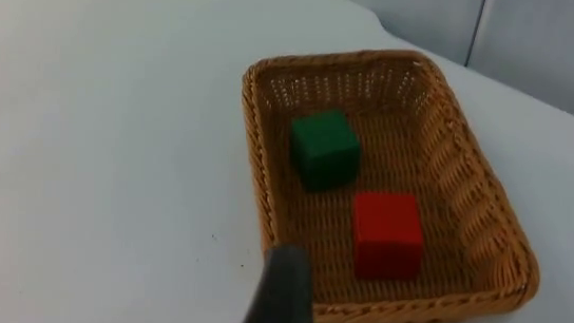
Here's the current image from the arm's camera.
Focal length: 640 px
Give your best guess for how wide the red cube located at (387,228) is. 2.0 inches
In the actual world, the red cube located at (387,228) is how far from the basket located at (397,100)? 7.9 inches
What's the depth of the basket in this frame? 26.0 inches
